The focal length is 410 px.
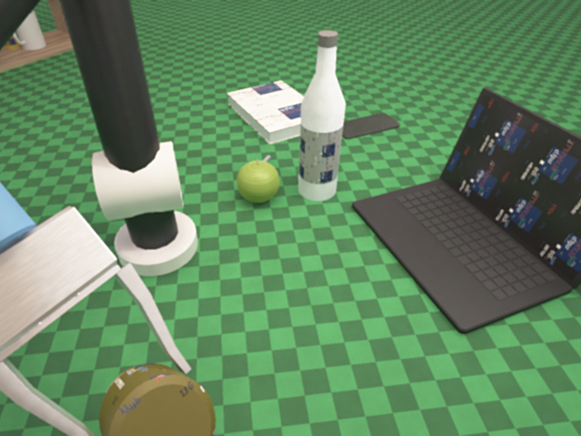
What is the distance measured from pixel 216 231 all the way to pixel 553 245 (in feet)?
1.793

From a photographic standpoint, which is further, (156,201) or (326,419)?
(156,201)

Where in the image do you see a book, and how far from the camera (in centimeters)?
[270,110], 103.5 centimeters

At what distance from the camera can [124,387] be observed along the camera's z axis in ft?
1.066

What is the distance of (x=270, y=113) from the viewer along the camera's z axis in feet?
3.357

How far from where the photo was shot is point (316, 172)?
768 mm

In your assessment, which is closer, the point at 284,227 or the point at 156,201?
the point at 156,201

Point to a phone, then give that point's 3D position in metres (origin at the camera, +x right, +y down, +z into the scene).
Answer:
(368,125), at (0.190, -0.227, 1.027)

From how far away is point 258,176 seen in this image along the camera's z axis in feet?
2.471

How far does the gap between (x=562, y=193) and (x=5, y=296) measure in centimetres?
71.6

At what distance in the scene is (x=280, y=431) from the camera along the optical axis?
1.580 ft

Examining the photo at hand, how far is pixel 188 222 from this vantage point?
2.315ft

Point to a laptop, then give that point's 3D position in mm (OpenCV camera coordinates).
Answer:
(508, 215), at (371, -4, 724)

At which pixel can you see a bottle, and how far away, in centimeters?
[321,125], 70.6 centimeters

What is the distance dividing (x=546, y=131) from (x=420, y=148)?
1.063ft

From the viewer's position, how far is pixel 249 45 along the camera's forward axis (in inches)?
58.88

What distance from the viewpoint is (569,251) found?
2.102 feet

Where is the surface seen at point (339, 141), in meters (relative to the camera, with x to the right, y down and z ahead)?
(0.088, -0.138, 0.748)

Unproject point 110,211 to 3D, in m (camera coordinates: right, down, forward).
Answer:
(-0.256, -0.010, 0.572)

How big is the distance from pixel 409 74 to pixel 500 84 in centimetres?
25.7
